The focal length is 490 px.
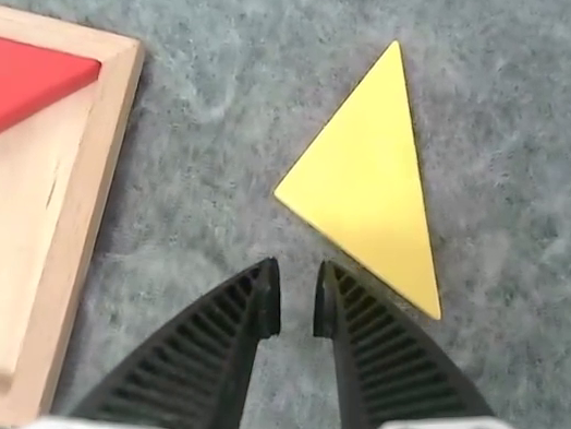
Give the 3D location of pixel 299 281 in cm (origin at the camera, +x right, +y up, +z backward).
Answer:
(0.5, -2.2, -16.6)

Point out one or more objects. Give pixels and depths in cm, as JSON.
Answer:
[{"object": "yellow triangle", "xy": [367, 182], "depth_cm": 16.4}]

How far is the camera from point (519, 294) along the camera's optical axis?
16.9cm

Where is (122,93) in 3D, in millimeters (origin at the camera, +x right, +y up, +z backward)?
(-54, 40, -166)

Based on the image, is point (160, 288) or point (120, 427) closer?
point (120, 427)

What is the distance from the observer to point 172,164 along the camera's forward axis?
0.17m

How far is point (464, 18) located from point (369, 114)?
0.06 meters

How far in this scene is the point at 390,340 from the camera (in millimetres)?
101

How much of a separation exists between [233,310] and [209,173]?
0.216 feet

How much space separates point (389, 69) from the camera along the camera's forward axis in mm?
172

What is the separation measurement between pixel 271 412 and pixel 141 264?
64mm

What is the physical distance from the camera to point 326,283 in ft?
0.42

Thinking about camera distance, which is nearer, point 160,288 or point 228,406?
point 228,406

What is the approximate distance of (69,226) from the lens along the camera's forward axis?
0.16 metres

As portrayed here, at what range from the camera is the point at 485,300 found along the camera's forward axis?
16.8 centimetres

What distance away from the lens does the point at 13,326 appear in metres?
0.16

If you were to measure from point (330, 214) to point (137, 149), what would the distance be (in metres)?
0.07

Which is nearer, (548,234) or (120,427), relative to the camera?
(120,427)
